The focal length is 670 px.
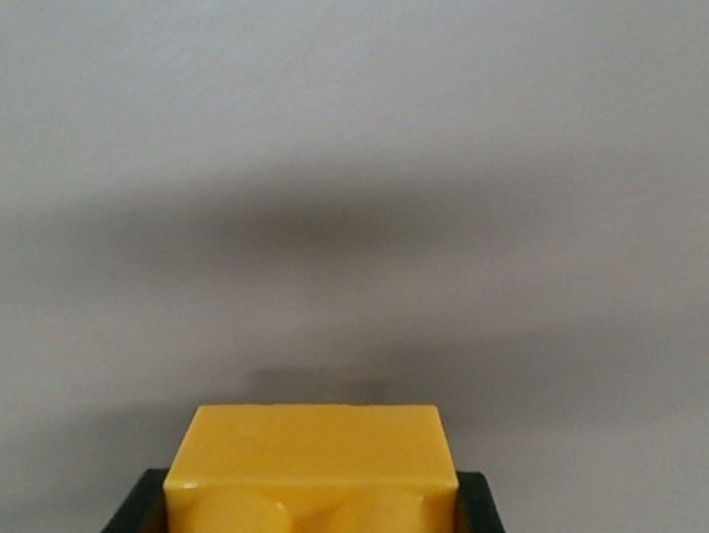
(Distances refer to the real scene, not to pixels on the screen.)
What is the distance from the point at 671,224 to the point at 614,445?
7.9 centimetres

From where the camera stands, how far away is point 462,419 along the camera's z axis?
226 mm

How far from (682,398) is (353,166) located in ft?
0.456

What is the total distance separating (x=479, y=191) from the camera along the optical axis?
0.206 metres

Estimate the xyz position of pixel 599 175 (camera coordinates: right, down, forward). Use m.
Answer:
(0.076, -0.028, 0.208)

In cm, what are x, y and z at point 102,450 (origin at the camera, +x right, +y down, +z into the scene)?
(-8.2, 6.0, 21.9)

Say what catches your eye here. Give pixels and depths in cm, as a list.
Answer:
- yellow block (312, 492): 14.1 cm

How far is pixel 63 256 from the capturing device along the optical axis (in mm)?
201

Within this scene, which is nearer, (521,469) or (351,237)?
(351,237)

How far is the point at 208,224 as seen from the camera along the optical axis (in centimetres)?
20.2

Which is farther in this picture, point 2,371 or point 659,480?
point 659,480

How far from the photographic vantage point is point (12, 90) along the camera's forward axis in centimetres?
18.8

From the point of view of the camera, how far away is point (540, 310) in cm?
21.8

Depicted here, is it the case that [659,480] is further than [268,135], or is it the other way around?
[659,480]

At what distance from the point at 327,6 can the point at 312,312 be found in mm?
92

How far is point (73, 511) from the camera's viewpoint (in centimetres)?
22.4

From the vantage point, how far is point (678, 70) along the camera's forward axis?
20.1 centimetres
